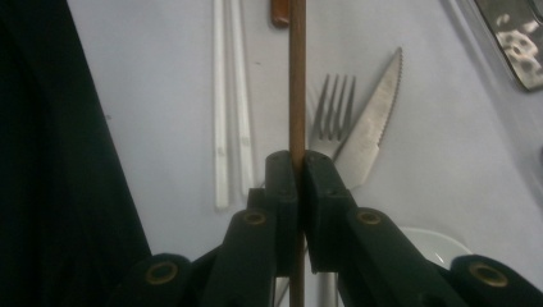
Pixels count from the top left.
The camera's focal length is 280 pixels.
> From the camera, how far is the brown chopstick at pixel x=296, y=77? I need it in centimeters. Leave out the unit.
8.6
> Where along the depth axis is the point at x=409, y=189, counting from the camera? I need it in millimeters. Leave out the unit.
178
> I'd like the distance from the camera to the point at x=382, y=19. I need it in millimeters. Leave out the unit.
194
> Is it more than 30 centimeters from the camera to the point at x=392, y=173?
Nope.
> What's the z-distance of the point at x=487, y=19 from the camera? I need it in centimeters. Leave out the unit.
19.6
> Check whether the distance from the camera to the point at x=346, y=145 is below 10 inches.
Yep.
